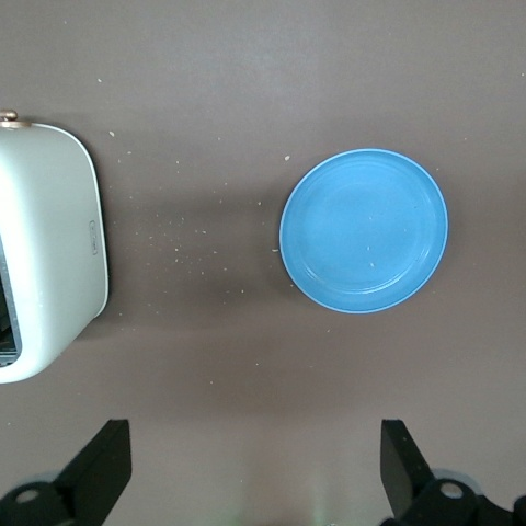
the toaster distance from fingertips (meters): 0.284
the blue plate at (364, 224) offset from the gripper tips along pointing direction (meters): 0.357
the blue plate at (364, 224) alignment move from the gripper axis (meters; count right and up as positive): [0.106, 0.084]
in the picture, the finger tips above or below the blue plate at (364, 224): below
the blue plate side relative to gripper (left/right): right
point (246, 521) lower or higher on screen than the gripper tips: lower
